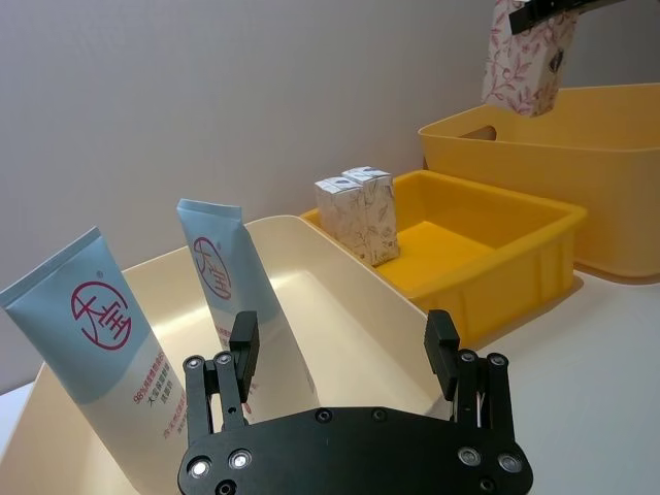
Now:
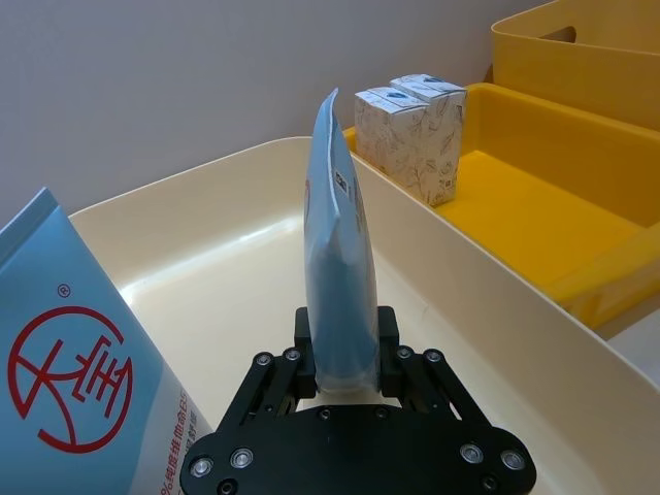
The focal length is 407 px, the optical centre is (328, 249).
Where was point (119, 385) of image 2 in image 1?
[122, 328]
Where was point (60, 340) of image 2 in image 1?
[95, 296]
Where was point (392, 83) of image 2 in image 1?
[343, 173]
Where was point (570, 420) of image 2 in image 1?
[431, 383]
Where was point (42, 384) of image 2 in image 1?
[85, 311]
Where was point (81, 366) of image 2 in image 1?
[104, 311]
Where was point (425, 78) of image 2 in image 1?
[365, 169]
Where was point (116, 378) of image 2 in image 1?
[121, 324]
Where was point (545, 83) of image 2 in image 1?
[456, 166]
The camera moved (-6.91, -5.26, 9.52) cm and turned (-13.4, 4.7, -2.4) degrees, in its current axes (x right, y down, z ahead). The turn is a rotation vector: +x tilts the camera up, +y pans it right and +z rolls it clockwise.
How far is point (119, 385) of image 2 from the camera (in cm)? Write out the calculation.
Same point in image 1: (122, 328)
Lens distortion: small
With the camera's turn undone = (122, 328) rotated by (13.4, -4.7, 2.4) degrees = (80, 224)
Parallax in y = 224 − 385 = -161 px
Pixels from centre = 224 − 249 = -25 px
Depth = (focal length × move down − pixels from centre × move ahead) / parallax = (407 × (-5.26) − (-25) × 9.52) / (-161) = (-2140.82 − (-238)) / (-161) = -1902.82 / (-161) = 11.8 cm
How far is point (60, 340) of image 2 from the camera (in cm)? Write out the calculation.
Same point in image 1: (95, 296)
Lens distortion: small
With the camera's turn undone = (95, 296) rotated by (13.4, -4.7, 2.4) degrees = (48, 189)
Parallax in y = 189 − 340 = -151 px
Pixels from centre = 189 − 249 = -60 px
Depth = (focal length × move down − pixels from centre × move ahead) / parallax = (407 × (-5.26) − (-60) × 9.52) / (-151) = (-2140.82 − (-571.2)) / (-151) = -1569.62 / (-151) = 10.4 cm
